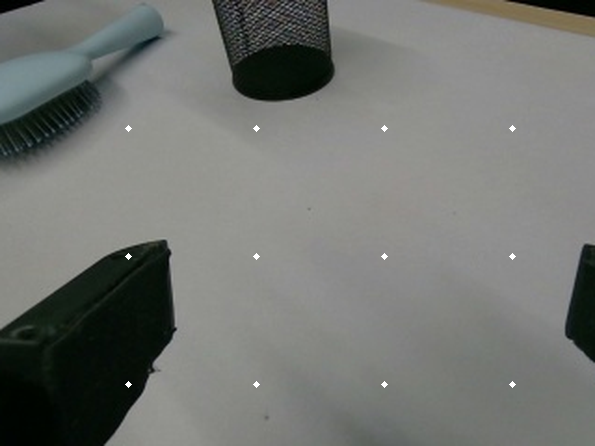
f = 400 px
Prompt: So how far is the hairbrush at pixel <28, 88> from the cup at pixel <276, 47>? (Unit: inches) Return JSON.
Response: {"result_in": 7}

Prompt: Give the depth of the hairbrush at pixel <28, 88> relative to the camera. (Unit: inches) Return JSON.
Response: {"result_in": 11}

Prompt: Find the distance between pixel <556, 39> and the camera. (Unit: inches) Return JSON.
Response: {"result_in": 12}

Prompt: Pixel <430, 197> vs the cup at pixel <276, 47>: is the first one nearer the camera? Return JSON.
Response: {"result": true}

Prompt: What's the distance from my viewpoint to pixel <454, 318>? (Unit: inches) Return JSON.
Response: {"result_in": 7}

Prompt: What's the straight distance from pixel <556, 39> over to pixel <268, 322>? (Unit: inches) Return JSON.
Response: {"result_in": 13}

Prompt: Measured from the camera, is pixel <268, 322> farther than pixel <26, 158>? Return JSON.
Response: {"result": false}

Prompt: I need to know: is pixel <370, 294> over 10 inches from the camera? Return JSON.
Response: {"result": false}

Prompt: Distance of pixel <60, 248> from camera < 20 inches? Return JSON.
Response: {"result": true}

